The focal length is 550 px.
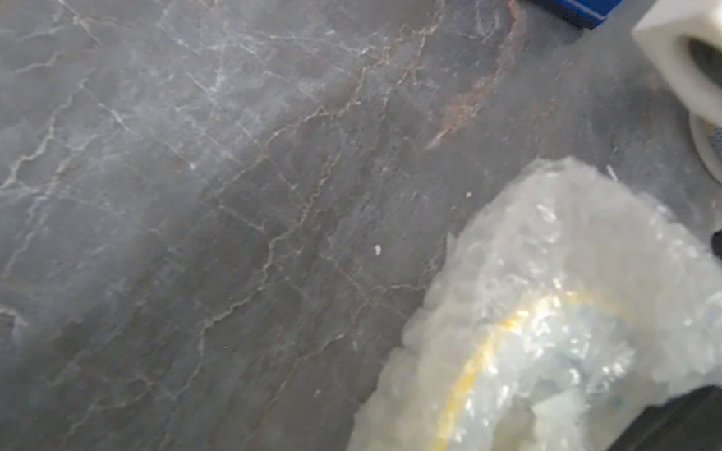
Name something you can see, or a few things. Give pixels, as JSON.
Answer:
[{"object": "cream bowl", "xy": [480, 382]}]

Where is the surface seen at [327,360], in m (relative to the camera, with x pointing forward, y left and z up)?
(0.148, 0.008, -0.033)

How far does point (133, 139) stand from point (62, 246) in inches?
1.13

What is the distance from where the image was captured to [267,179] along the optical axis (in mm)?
153

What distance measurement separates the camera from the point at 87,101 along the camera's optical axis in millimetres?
133

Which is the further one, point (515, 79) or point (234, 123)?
point (515, 79)

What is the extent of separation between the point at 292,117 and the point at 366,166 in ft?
0.088

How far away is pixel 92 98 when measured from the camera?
0.438ft

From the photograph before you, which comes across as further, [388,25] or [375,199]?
[388,25]

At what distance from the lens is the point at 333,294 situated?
154 mm

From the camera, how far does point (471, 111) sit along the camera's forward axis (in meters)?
0.206

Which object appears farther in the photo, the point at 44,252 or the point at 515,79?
the point at 515,79

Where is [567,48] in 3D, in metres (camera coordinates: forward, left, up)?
(0.256, -0.100, 0.081)

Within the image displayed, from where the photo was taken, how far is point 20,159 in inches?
4.83

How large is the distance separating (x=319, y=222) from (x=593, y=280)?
76mm

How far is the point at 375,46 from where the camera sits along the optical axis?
0.188 metres

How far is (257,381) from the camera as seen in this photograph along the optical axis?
13.7 centimetres

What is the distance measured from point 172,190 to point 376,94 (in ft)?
0.245
